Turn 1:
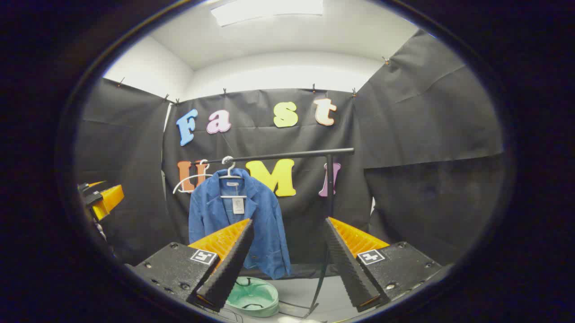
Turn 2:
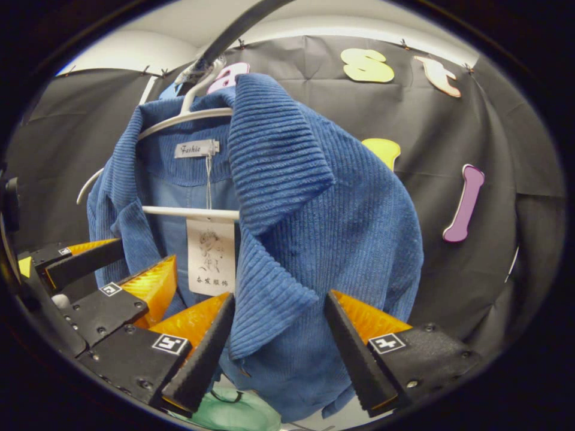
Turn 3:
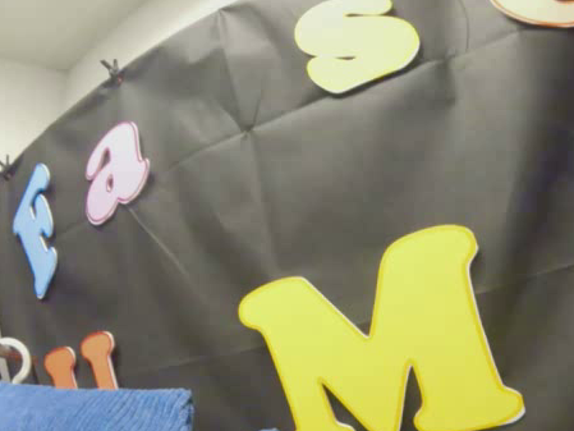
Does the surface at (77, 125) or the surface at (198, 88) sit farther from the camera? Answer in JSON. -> {"estimate": "surface at (77, 125)"}
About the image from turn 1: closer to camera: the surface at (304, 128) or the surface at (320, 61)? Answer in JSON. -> {"estimate": "surface at (304, 128)"}
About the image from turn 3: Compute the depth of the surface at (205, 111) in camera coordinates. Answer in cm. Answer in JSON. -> {"estimate_cm": 78.0}
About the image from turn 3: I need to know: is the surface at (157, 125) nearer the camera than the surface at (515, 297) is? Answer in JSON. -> {"estimate": false}
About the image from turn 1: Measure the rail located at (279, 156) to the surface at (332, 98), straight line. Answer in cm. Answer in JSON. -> {"estimate_cm": 102.2}
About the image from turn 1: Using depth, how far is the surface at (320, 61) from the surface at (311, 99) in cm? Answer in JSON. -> {"estimate_cm": 92.9}
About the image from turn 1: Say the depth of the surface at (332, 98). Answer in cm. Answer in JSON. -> {"estimate_cm": 111.4}
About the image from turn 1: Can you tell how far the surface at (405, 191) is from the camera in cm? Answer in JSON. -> {"estimate_cm": 58.2}
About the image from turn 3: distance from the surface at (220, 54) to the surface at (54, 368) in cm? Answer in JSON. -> {"estimate_cm": 90.8}
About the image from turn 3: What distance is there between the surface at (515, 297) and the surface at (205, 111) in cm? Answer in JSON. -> {"estimate_cm": 65.8}
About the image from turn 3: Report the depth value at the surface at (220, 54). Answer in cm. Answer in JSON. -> {"estimate_cm": 81.5}
